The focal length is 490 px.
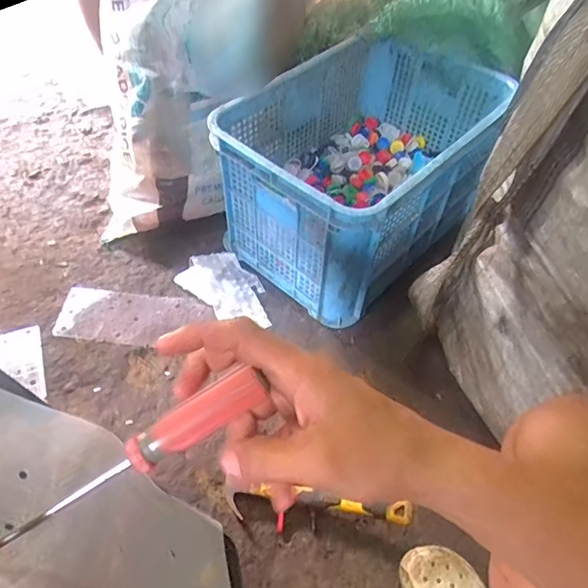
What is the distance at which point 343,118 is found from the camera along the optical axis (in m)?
1.09

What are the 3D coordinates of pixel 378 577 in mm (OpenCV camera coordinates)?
(117, 395, 689)

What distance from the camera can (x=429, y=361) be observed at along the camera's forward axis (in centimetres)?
90.5

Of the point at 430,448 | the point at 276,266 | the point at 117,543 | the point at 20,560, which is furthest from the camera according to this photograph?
the point at 276,266

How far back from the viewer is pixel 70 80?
1.33 metres

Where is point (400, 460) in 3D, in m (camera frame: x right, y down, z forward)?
(0.054, 0.084, 0.249)

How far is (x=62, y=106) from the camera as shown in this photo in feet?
4.19

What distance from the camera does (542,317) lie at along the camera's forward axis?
2.023 ft

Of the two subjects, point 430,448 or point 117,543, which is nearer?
point 430,448

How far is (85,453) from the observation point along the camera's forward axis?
0.39m

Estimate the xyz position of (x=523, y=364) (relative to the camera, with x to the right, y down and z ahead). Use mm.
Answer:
(311, 96, 671)

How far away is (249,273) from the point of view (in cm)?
101.5

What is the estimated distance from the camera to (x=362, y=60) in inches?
40.36

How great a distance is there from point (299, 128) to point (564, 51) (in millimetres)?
600

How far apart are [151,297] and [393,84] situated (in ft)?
2.23

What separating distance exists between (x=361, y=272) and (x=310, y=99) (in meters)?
0.39

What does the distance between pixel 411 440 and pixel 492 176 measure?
442mm

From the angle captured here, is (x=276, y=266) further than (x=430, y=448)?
Yes

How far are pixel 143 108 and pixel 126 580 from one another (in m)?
0.78

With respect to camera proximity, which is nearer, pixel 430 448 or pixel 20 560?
pixel 430 448

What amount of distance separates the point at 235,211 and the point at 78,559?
675mm

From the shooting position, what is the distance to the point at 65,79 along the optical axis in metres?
1.34

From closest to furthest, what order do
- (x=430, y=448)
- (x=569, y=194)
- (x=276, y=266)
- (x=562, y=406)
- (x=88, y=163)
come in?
1. (x=430, y=448)
2. (x=562, y=406)
3. (x=569, y=194)
4. (x=276, y=266)
5. (x=88, y=163)
